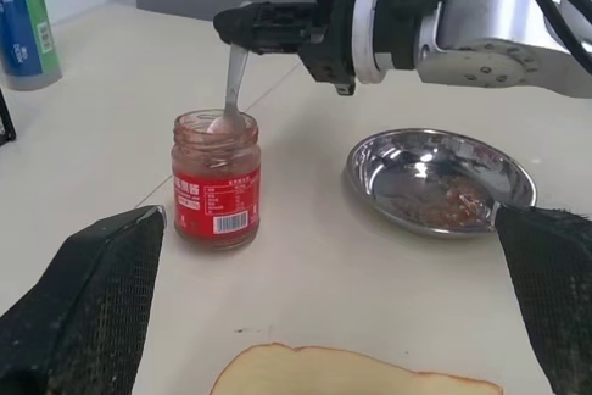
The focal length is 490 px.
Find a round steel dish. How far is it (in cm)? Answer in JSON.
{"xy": [433, 181], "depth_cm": 38.4}
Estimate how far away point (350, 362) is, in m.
0.237
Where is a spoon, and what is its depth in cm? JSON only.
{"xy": [230, 122], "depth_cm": 29.3}
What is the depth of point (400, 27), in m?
0.262
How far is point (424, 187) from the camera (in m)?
0.378
